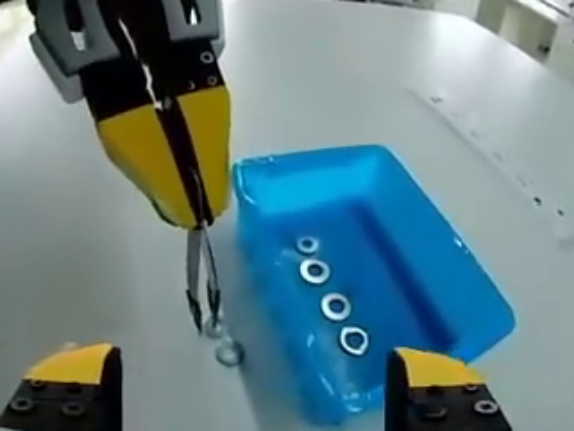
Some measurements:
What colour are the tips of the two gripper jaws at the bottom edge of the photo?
They are yellow and black.
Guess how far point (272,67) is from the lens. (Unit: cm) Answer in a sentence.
Its depth is about 47.1 centimeters.
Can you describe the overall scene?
A robot arm with a yellow and black gripper holds a thin, two-pronged tool over a pale table. Beside it is a blue tray with several small metal rings in it, and there are more small round pieces on the table near the tool's tips. Parts of another gripper show along the bottom edge.
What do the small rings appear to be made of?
The small rings appear to be made of shiny metal.
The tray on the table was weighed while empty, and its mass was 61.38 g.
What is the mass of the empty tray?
61.38 g
